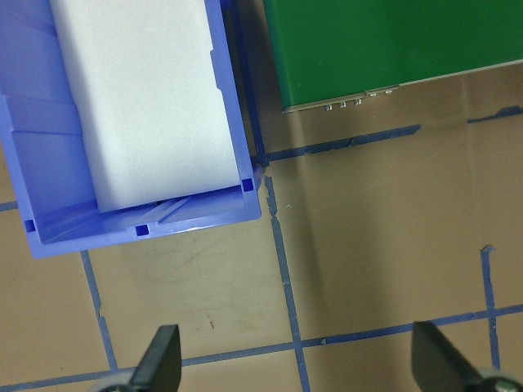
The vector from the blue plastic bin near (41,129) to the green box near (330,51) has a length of 0.278 m.
